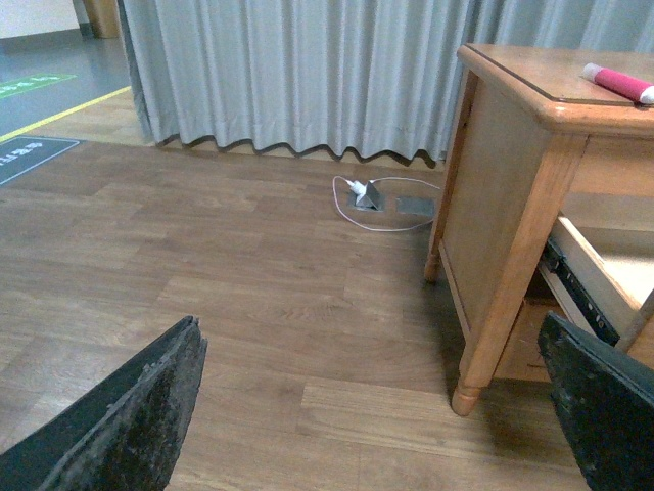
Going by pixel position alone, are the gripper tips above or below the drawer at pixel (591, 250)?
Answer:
The gripper tips appear below the drawer at pixel (591, 250) in the picture.
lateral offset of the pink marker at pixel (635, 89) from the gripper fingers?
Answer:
27.5 cm to the right to line up with the pink marker at pixel (635, 89).
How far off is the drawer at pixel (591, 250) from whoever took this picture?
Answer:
40.3 cm from the camera.
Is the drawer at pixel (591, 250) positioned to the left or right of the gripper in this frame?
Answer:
Confirmed: right.
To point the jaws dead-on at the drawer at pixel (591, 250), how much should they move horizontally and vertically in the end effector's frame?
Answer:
The alignment correction needed for the drawer at pixel (591, 250) in gripper coordinates is 25.4 cm to the right and 13.4 cm down.
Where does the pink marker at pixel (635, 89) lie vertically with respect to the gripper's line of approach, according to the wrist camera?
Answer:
Shift 1.0 cm up to line up.
